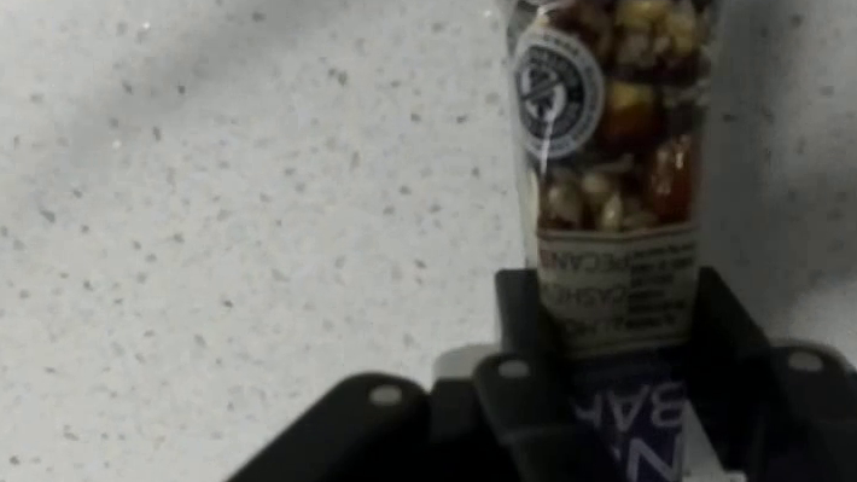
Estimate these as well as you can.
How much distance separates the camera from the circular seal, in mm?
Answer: 129 millimeters
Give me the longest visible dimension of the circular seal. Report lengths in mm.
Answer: 19 millimeters
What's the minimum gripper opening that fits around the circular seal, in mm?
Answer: 13 millimeters
